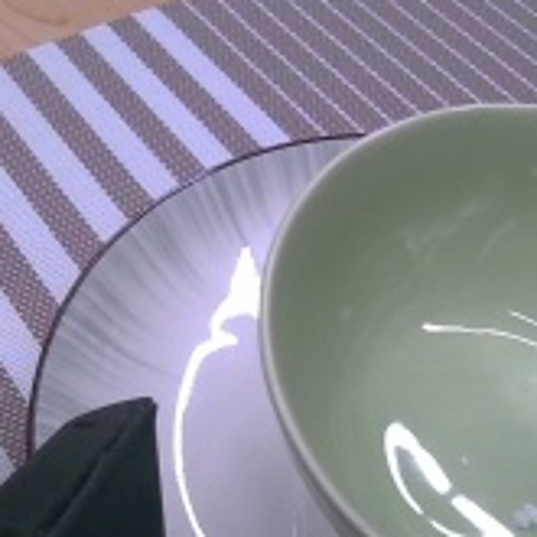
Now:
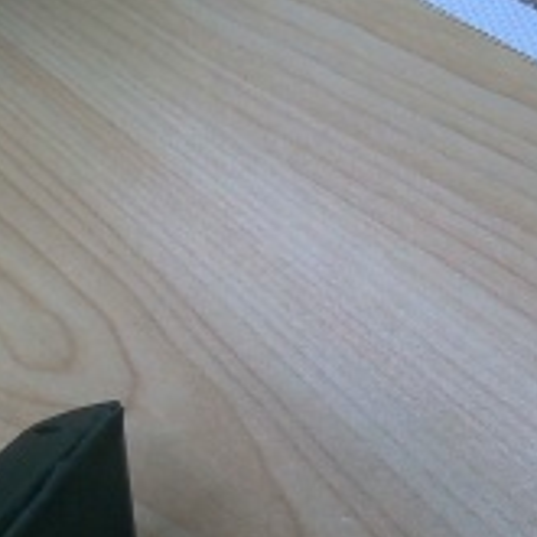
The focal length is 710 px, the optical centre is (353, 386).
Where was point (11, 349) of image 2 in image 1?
out of view
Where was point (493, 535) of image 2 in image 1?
out of view
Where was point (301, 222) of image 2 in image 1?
out of view
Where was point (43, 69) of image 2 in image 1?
out of view
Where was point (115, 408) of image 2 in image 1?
on the gripper
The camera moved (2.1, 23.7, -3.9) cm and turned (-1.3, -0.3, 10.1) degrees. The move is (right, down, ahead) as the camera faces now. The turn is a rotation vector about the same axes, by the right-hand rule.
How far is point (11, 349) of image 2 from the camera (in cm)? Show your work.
In image 1: out of view, so can't triangulate
Depth ≈ 11.7 cm
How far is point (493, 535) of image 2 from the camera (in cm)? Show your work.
In image 1: out of view, so can't triangulate
Depth ≈ 10.3 cm
